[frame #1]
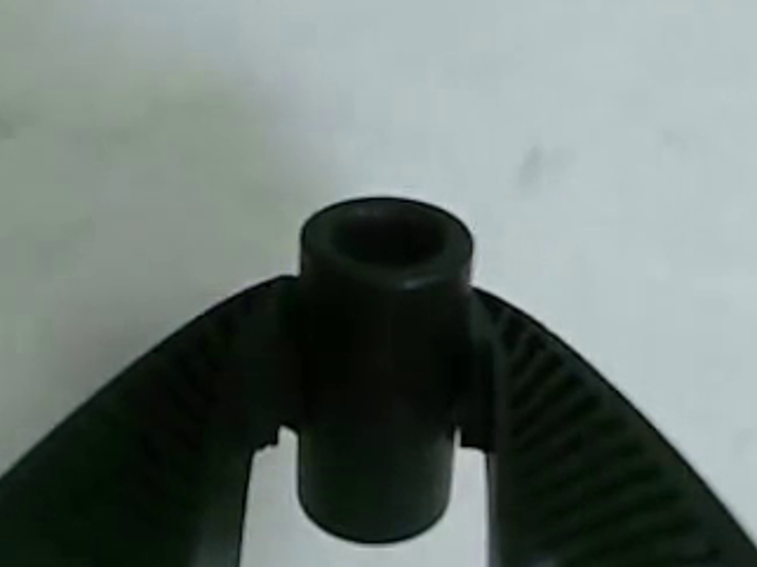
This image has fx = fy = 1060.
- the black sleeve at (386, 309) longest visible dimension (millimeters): 42
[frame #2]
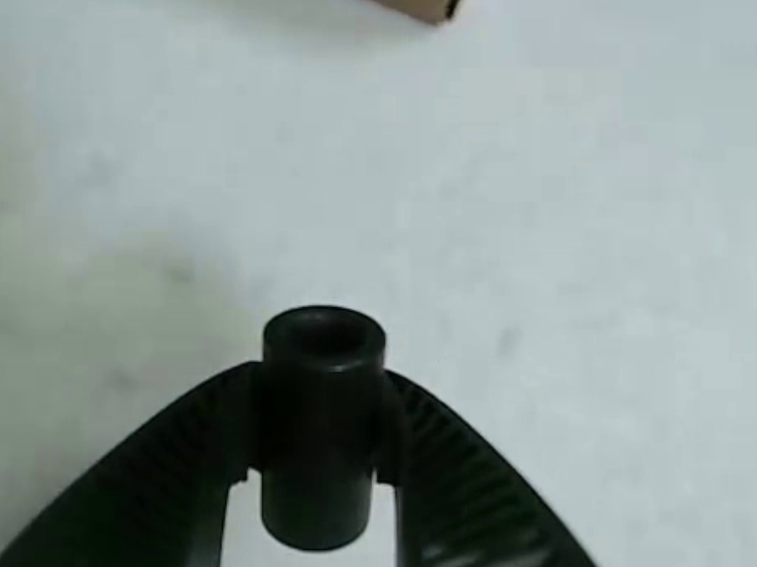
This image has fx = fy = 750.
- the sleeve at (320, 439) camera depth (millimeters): 120
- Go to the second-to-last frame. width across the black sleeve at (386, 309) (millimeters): 21
